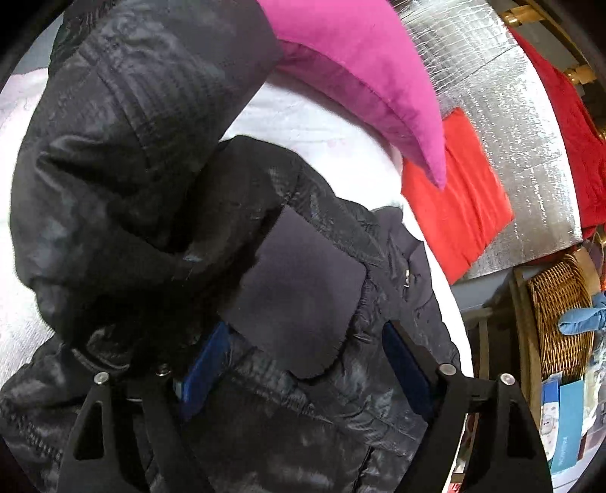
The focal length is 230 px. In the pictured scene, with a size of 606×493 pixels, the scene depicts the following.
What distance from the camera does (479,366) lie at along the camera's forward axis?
687mm

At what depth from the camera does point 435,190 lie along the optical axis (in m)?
0.461

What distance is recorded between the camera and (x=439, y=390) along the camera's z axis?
6.0 cm

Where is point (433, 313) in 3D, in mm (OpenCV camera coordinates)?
(175, 73, 272)

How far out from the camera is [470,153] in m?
0.465

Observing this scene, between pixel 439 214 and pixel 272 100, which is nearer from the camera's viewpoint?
pixel 272 100

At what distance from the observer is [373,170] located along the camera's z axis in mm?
262

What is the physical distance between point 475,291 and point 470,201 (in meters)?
0.571

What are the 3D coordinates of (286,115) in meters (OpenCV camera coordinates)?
(-0.016, -0.139, 0.196)

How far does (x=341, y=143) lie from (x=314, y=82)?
0.247 ft

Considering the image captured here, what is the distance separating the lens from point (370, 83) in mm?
180

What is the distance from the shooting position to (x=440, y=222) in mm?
479

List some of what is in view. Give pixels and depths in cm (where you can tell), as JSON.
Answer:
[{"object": "large black padded jacket", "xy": [159, 197]}, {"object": "wicker basket", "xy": [557, 312]}, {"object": "red cushion", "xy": [454, 204], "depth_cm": 47.8}, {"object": "pink pillow", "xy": [360, 64], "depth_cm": 15.9}, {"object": "white bedspread", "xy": [303, 117], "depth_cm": 20.6}]

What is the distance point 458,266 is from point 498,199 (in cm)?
25.6

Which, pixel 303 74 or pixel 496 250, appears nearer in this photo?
pixel 303 74

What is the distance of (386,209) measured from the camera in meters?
0.259

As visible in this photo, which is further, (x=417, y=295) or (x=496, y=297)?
(x=496, y=297)

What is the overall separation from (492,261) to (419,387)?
0.926m
